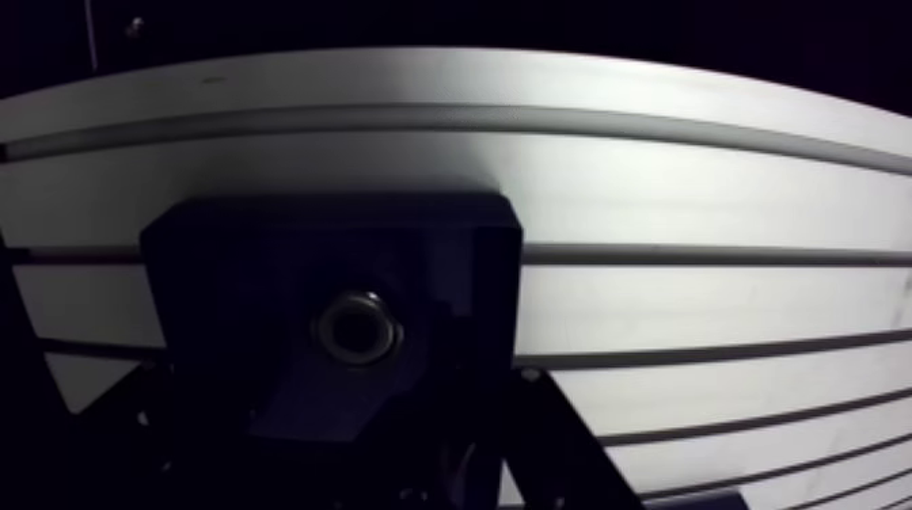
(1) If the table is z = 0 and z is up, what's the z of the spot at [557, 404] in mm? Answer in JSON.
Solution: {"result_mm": 86}
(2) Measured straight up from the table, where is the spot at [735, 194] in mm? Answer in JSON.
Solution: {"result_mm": 0}
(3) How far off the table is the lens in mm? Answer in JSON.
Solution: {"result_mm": 175}
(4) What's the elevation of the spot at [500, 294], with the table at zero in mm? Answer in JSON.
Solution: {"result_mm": 22}
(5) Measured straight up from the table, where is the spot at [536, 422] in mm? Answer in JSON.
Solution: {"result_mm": 92}
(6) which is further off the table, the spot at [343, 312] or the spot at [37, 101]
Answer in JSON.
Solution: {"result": "spot at [343, 312]"}
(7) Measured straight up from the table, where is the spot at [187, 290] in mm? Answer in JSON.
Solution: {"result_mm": 19}
